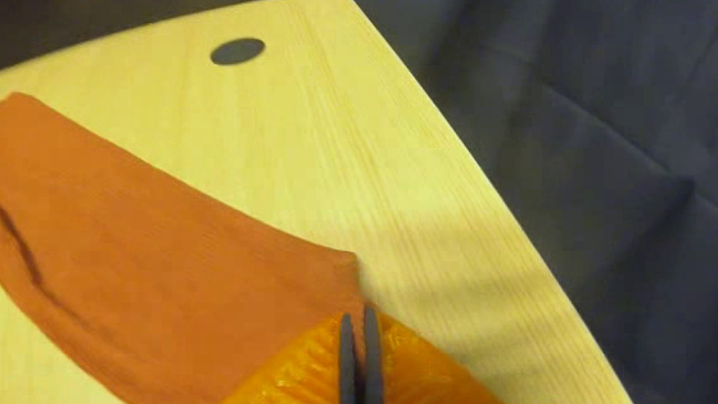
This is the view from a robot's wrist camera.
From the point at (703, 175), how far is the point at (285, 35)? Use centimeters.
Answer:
55.5 cm
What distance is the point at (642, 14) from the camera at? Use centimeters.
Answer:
38.7 cm
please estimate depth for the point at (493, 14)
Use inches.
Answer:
20.4 in
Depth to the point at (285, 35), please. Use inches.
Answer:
15.5 in
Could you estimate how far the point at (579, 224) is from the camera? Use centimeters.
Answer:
62.8 cm
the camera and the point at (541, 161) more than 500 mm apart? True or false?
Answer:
True
